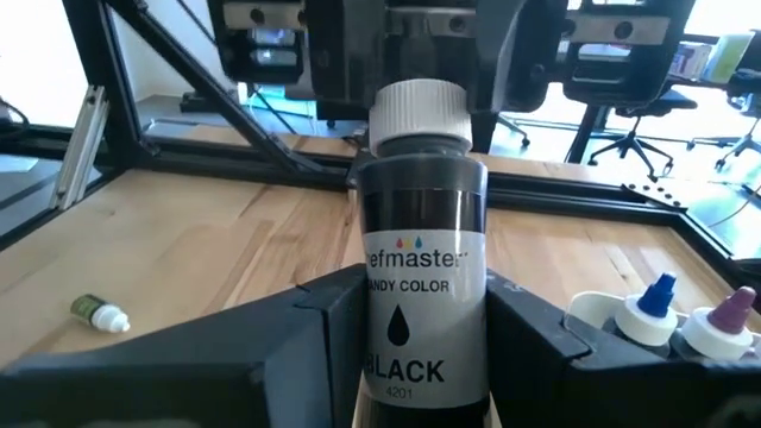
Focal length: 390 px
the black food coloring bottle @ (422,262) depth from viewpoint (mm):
85
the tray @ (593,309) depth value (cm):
25.2
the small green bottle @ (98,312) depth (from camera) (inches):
11.3
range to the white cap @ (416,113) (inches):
3.6
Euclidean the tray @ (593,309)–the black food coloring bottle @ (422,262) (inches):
8.5
